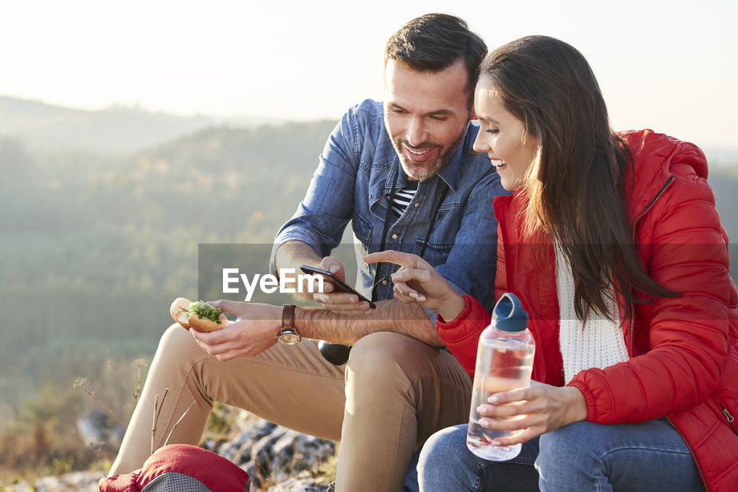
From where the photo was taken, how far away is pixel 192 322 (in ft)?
9.22

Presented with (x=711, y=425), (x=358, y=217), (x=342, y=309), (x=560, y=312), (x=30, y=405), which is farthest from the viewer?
(x=30, y=405)

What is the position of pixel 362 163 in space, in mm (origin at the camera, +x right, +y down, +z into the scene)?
(-31, -370, 3445)

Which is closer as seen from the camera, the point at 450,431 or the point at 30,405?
the point at 450,431

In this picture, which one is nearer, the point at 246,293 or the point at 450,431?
the point at 450,431

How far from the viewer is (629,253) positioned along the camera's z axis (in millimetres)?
2119

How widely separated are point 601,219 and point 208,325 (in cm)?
145

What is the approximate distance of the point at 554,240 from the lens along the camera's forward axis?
91.1 inches

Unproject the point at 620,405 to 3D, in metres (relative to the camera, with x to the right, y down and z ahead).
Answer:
(0.63, 0.40, 1.90)

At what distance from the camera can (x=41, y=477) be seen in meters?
9.26

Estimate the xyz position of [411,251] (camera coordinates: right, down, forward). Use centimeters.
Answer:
(18, 2, 330)

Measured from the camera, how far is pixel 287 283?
10.3ft

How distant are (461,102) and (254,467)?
2745 millimetres

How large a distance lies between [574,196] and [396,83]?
1.15 meters

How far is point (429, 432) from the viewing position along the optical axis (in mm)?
2700

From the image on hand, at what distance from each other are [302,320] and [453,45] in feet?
4.08

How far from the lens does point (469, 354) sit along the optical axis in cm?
247

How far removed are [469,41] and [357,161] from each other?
72 cm

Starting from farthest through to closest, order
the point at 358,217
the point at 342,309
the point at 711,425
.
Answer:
the point at 358,217
the point at 342,309
the point at 711,425

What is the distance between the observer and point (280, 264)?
10.6ft

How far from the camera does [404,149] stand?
320cm

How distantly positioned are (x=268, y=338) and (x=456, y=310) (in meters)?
0.81

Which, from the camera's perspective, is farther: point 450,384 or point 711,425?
point 450,384
